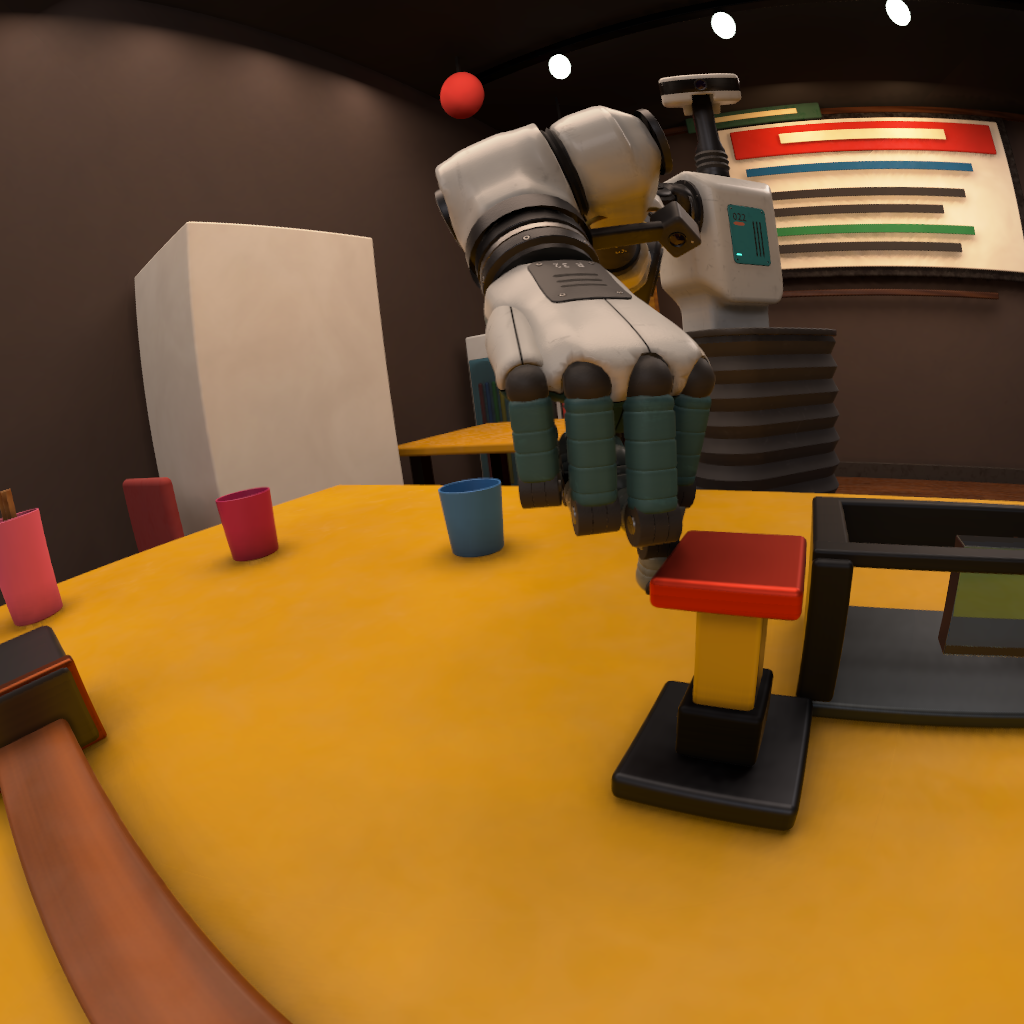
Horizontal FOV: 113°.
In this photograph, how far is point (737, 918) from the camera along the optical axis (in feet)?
0.414

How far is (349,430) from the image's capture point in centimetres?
180.5

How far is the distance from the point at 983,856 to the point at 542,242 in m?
0.318

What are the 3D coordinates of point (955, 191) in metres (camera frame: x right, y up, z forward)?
(3.278, 2.369, 2.302)

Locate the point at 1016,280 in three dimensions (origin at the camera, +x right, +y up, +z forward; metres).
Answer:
(3.807, 1.747, 2.300)

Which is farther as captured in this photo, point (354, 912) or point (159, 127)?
point (159, 127)

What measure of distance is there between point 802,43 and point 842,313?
210.1 centimetres

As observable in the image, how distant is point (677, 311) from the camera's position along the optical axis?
4.047m

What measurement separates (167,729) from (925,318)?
15.269ft

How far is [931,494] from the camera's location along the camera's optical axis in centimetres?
287.3

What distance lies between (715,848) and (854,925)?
0.212 ft

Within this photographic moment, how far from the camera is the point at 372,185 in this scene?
2487mm

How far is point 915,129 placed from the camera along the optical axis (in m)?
2.288

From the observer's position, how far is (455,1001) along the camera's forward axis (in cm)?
11.0

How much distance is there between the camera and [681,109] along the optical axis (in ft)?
10.247

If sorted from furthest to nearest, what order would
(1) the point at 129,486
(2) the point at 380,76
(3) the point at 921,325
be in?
(3) the point at 921,325 → (2) the point at 380,76 → (1) the point at 129,486

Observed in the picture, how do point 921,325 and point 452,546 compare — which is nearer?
point 452,546

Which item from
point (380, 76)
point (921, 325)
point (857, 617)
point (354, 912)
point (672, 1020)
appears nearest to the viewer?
point (672, 1020)

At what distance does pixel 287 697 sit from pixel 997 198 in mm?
4893

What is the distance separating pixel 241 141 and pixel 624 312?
8.652 feet

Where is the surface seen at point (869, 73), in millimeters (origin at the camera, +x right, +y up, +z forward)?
(2515, 3085, 2081)

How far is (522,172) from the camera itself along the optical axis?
0.744ft

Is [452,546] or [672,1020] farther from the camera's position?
[452,546]
